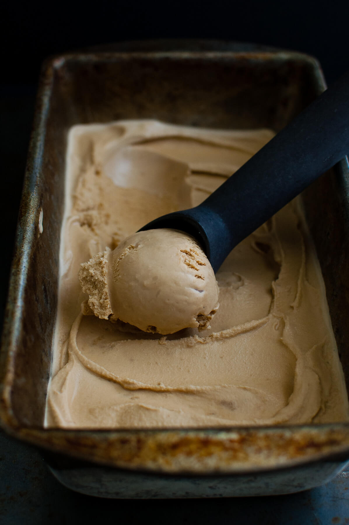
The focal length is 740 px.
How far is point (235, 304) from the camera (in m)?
0.341
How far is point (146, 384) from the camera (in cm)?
30.8
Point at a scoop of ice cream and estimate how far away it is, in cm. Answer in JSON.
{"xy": [153, 283], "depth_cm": 31.3}
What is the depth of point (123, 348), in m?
0.323
